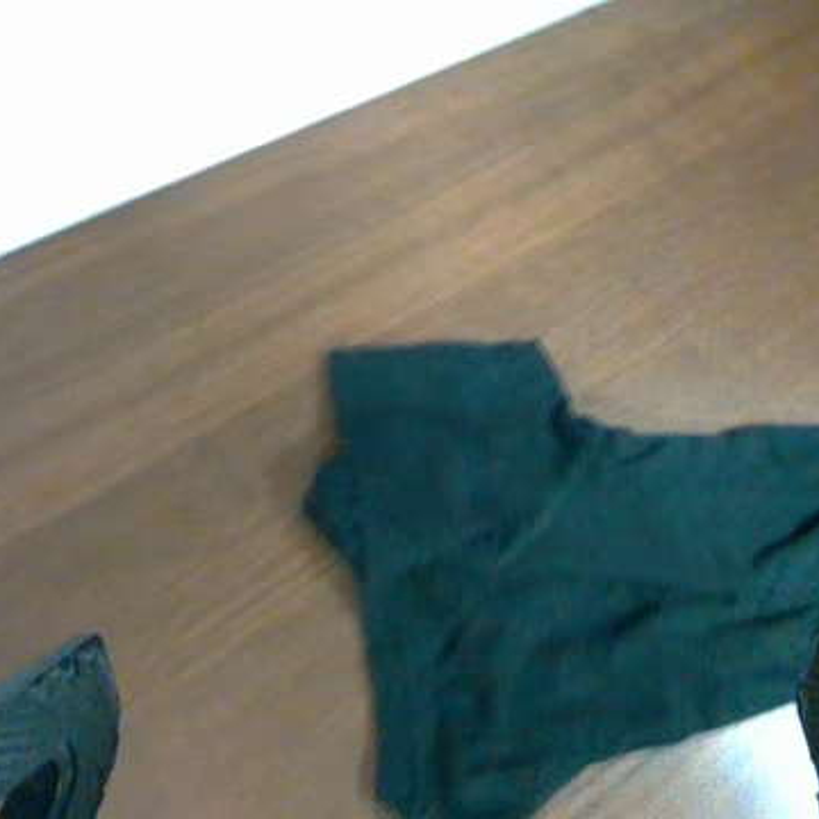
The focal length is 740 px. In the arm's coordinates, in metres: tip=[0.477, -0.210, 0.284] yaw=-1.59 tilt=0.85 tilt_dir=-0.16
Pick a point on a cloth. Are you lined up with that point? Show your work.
Cloth: at (610, 569)
Where the gripper would land, going straight down: (361, 694)
Offset right in the image ≈ 0.131 m
Offset up in the image ≈ 0.066 m
Image right, in the arm's axes = (cos(yaw), sin(yaw)) = (cos(-1.59), sin(-1.59)) = (-0.019, -1.000)
Image up, in the arm's axes = (-sin(yaw), cos(yaw)) = (1.000, -0.019)
Move = offset right · image right + offset up · image up = 0.131 · (-0.019, -1.000) + 0.066 · (1.000, -0.019) = (0.064, -0.132) m
New position = tip + move = (0.477, -0.210) + (0.064, -0.132) = (0.541, -0.342) m
Distance to move = √(0.064² + (-0.132)²) = 0.147 m
Lined up (within 0.02 m)? 0.147 ≥ 0.02, so no
